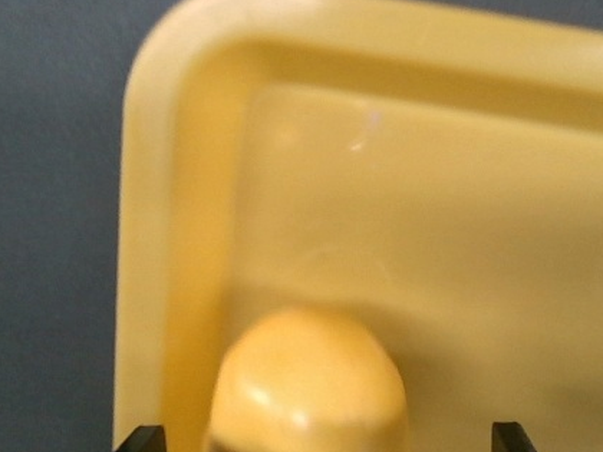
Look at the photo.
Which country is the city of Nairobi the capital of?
Nairobi is the capital of Kenya.
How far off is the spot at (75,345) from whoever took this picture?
The spot at (75,345) sits about 20.5 cm away.
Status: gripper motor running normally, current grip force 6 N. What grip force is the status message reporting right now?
6 N
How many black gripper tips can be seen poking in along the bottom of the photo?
Two black gripper tips are visible.
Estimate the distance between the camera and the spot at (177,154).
Close to 15.6 cm.
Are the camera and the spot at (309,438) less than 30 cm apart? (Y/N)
Y
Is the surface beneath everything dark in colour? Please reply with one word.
Yes
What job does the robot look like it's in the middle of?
It seems to be picking up or setting down a rounded yellow-orange object in a yellow tray.
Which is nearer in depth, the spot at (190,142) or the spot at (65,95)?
The nearer one is the spot at (190,142).
